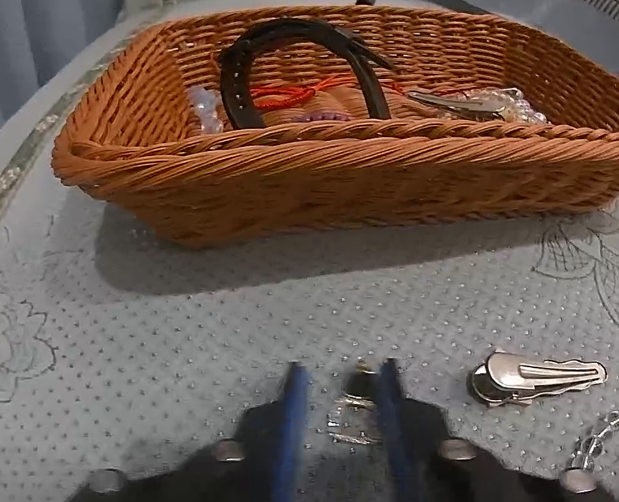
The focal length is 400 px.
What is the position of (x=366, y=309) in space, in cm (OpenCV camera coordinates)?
(2.0, 2.1, 14.2)

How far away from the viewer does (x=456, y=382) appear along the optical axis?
121mm

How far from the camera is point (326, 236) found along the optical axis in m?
0.168

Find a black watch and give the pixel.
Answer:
[294,72]

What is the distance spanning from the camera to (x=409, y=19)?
0.244 metres

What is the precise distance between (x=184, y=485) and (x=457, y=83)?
294mm

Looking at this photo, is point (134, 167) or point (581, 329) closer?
point (134, 167)

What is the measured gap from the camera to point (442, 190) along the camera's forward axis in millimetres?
146

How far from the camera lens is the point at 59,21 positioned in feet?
1.827

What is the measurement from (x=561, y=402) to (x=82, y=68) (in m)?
0.602

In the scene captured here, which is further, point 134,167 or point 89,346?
point 89,346

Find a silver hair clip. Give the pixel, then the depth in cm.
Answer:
[534, 376], 11.2 cm

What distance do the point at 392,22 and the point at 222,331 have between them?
0.763 ft

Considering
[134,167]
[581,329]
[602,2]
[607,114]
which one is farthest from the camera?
[602,2]

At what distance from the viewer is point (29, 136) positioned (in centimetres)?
28.2

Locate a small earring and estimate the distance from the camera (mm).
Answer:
[356,412], 115 mm

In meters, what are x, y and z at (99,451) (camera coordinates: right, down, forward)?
(-0.070, 0.063, 0.106)

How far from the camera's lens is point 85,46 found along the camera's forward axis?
66.4cm

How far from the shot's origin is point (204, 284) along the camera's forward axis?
6.01 inches

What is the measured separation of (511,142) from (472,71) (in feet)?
0.627

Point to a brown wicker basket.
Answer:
(371, 169)
